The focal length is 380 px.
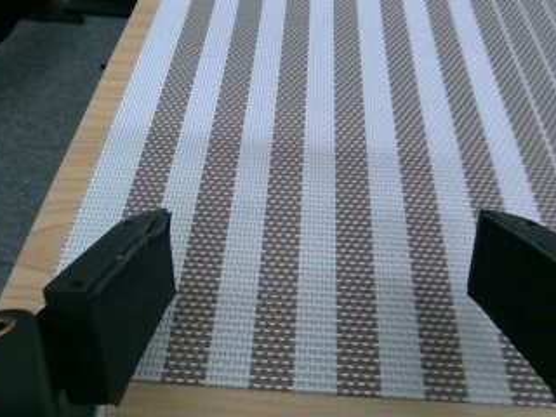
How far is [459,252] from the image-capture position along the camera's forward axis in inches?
4.56

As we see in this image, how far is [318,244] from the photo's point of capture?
117 mm

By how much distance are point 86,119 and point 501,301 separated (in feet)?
0.480

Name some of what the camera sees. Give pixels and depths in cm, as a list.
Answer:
- placemat [318,131]: 14.0 cm

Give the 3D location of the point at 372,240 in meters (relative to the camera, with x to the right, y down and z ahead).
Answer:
(0.030, 0.010, 0.118)

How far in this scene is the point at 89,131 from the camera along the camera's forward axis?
14.0 centimetres

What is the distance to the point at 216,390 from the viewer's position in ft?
0.315

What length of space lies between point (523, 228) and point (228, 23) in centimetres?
14.9

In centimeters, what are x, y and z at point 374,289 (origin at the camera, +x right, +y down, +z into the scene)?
(2.8, 2.4, 11.0)

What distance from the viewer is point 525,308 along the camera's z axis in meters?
0.074

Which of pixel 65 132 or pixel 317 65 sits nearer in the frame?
pixel 317 65

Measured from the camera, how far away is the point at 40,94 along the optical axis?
1.052m

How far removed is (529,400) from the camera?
0.312 ft

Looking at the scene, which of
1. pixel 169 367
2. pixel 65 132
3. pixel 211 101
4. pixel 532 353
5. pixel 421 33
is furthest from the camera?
pixel 65 132

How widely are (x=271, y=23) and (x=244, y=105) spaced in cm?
5.3

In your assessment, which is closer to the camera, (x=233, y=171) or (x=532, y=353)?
(x=532, y=353)

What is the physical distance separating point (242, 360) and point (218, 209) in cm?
4.7

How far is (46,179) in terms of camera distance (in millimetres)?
911
